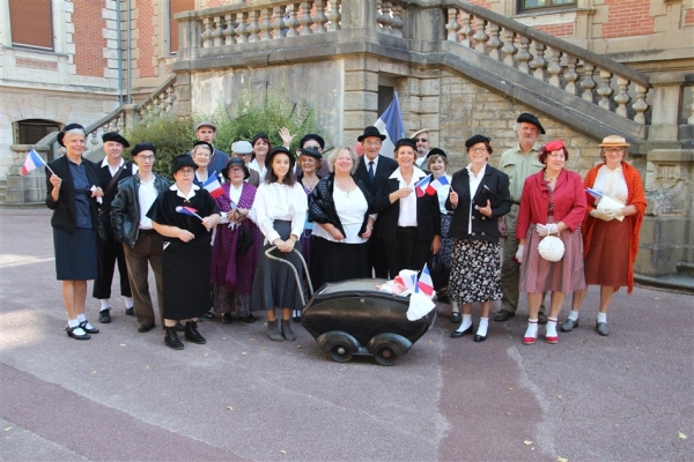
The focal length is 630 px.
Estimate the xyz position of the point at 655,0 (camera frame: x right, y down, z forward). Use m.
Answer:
(6.38, -4.78, 12.95)

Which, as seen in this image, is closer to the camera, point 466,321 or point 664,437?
point 664,437

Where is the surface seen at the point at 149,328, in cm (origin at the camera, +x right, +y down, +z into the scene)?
(-206, 102, 654)

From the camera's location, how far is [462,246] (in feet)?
20.1

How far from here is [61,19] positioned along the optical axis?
21.5 meters

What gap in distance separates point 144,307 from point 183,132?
7.32m

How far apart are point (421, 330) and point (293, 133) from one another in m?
6.98

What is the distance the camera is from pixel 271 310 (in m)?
6.24

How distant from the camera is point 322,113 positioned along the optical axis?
12273 mm

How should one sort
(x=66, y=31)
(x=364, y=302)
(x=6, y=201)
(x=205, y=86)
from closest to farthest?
(x=364, y=302), (x=205, y=86), (x=6, y=201), (x=66, y=31)

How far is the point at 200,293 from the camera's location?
5988mm

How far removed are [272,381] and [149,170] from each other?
2634mm

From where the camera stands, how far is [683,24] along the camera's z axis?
497 inches

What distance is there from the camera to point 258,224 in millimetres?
6117

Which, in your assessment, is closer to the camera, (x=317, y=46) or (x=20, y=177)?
(x=317, y=46)

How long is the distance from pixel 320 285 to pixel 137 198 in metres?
2.03

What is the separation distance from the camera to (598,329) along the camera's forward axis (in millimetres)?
6398

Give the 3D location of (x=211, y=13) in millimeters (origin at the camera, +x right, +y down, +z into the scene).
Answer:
(-2986, -4791, 13750)

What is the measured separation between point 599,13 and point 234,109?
27.1 feet

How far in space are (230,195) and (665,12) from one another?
10.8 meters

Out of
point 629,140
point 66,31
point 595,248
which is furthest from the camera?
point 66,31

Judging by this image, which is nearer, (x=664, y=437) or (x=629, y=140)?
(x=664, y=437)

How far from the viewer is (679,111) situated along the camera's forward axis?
9.12 metres
